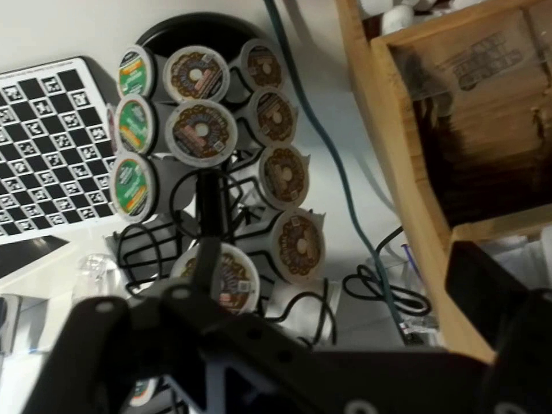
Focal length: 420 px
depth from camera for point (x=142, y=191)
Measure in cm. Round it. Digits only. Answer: 28
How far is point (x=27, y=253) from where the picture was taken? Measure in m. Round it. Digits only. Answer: 0.73
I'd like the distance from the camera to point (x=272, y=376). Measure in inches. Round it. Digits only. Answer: 3
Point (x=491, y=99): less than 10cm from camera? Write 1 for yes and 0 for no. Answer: 0
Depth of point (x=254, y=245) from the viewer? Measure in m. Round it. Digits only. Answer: 0.28
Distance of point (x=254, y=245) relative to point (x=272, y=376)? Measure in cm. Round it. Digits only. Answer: 20
